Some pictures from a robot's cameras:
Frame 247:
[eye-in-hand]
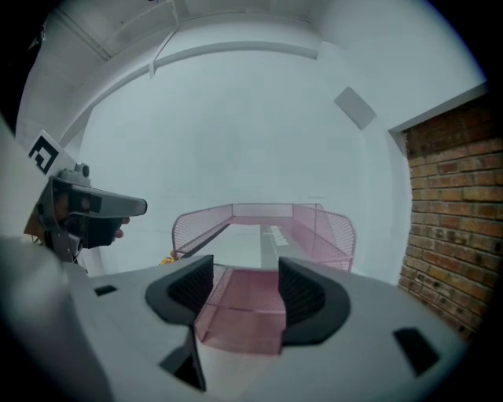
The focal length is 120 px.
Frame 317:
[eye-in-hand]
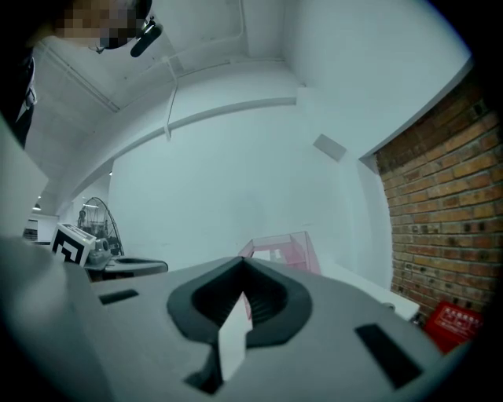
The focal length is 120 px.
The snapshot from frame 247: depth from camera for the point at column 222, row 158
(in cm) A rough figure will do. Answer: 48
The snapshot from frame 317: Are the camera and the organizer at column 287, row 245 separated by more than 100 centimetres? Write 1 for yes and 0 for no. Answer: 0
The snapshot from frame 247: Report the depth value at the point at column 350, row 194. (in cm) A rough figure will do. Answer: 47
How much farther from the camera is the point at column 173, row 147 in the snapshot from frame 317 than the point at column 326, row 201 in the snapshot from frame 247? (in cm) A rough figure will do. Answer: 42
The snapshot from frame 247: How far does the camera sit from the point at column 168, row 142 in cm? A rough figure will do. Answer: 49
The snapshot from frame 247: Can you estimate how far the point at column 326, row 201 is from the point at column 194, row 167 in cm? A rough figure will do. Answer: 60
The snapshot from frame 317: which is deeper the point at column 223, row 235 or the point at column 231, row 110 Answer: point at column 231, row 110
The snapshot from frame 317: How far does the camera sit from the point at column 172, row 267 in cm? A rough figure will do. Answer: 74
